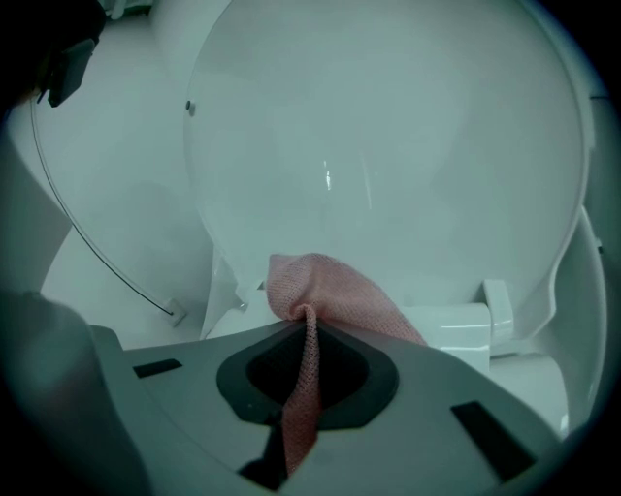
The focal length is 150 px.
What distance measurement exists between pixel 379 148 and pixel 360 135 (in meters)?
0.021

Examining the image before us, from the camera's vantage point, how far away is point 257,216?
0.157 m

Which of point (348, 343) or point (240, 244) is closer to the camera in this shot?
point (348, 343)

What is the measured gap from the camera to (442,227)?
0.099 metres

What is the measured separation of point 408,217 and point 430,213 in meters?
0.020

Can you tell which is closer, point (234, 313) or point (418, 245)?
point (418, 245)

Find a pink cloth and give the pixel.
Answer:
[325, 287]

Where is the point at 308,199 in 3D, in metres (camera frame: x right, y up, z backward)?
(-0.003, 0.045, -0.134)

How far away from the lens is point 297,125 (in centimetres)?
11.2

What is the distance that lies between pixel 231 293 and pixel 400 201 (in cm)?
26.4

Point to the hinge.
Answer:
(495,303)

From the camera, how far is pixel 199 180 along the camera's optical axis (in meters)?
0.175

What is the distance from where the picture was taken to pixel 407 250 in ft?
0.363

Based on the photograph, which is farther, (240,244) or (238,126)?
(240,244)

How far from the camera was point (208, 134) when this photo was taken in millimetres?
140

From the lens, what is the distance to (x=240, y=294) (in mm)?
208

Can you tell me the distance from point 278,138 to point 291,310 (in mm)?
156

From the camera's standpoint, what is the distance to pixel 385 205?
0.115m

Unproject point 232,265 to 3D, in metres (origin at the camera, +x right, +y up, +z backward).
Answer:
(-0.123, -0.030, -0.212)
